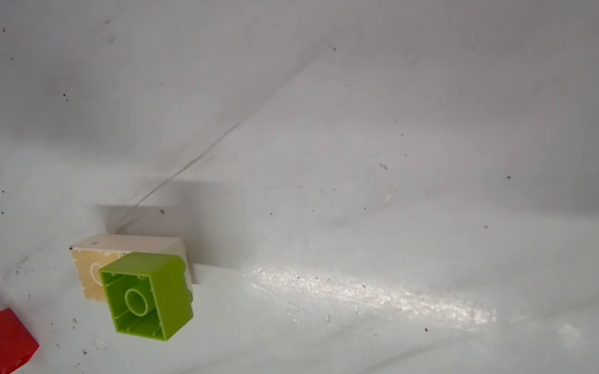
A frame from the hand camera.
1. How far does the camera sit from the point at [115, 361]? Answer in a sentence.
That's 10.1 inches.
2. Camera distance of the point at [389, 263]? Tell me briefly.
Somewhere near 6.1 inches.
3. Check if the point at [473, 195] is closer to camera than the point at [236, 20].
yes
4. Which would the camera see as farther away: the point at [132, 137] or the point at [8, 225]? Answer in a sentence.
It would be the point at [8, 225].
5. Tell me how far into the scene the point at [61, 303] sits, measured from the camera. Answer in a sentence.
It's roughly 10.5 inches from the lens.
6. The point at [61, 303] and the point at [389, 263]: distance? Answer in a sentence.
I get 9.4 inches.
